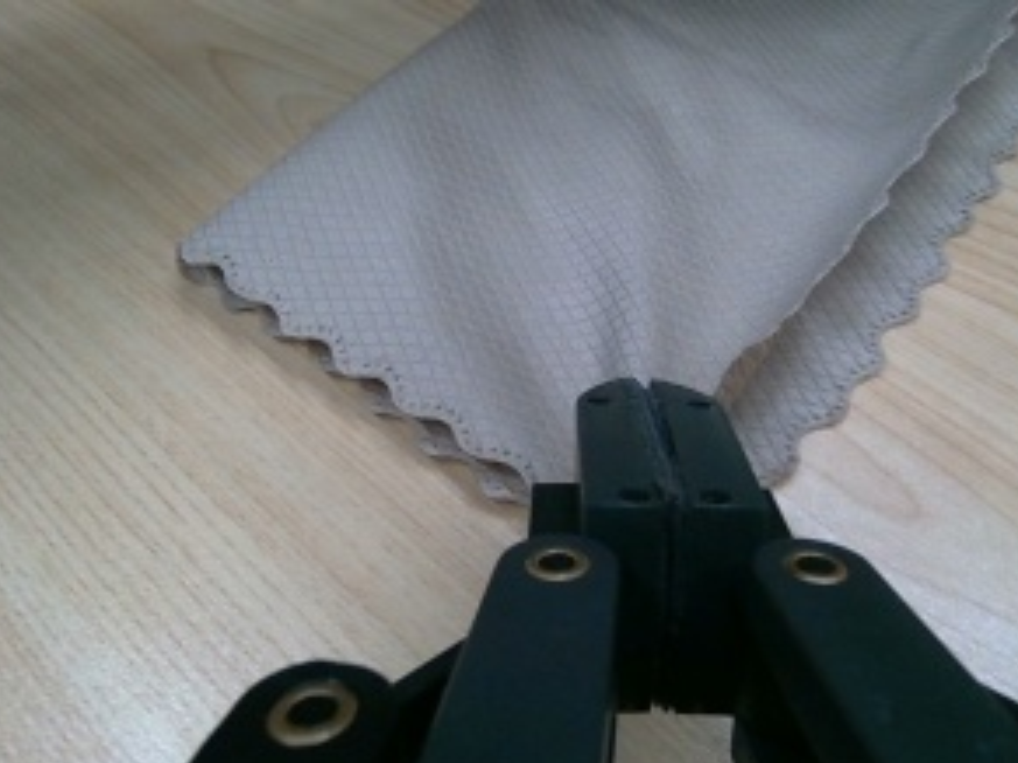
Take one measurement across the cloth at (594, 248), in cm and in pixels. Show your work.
True size ≈ 14.9 cm
Opposite edges: (183, 248), (939, 248)
Size in the image = 939 - 183 = 756 px
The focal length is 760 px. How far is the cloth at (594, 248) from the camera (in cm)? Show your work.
Distance = focal length · true size / size in the image = 760 · 14.9 / 756 = 15.0 cm
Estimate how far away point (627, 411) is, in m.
0.097
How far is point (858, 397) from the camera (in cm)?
13.5
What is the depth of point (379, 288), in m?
0.133
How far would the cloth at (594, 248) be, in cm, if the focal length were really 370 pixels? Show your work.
Distance = focal length · true size / size in the image = 370 · 14.9 / 756 = 7.3 cm
